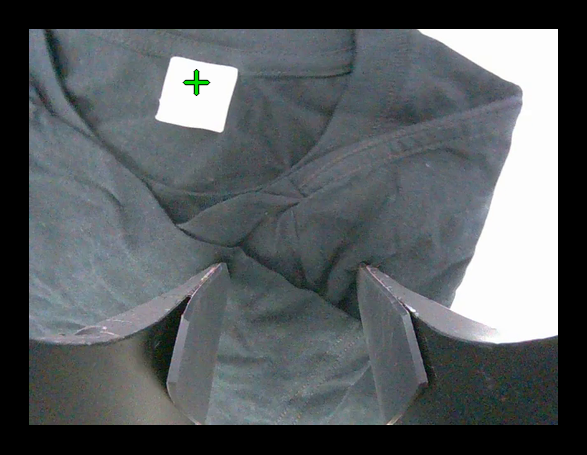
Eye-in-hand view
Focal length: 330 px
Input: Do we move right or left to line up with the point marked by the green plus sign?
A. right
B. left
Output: B
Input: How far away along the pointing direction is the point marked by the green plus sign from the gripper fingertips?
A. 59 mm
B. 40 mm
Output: A
